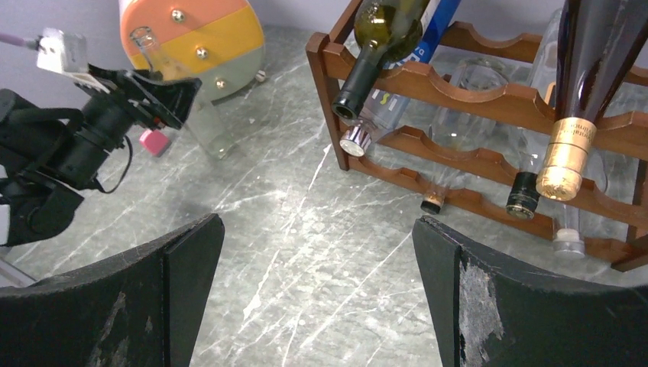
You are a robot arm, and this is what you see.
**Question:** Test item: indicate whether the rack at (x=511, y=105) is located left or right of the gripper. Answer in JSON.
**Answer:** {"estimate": "right"}

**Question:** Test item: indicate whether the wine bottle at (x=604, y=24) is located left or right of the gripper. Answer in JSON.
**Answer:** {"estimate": "right"}

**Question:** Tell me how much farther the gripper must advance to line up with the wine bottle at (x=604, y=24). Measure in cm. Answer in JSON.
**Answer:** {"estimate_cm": 19.7}

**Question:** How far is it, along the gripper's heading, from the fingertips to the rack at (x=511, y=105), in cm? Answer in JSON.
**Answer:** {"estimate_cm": 16.6}

